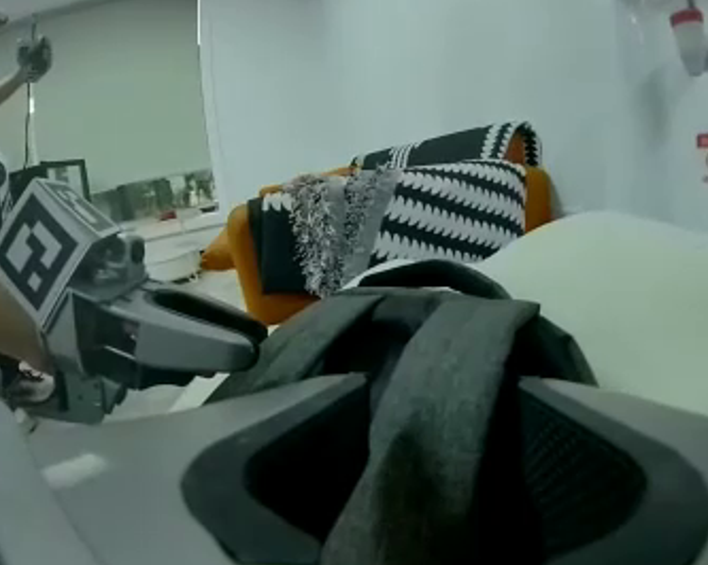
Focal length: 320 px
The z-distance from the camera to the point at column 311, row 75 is 245.2 centimeters.
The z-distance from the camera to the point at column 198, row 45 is 231.2 centimeters.
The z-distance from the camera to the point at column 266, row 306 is 53.2 centimeters.
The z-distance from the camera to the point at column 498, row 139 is 65.3 centimeters.
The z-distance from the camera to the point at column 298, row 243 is 49.2 centimeters.
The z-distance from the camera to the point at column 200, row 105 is 252.4 centimeters.
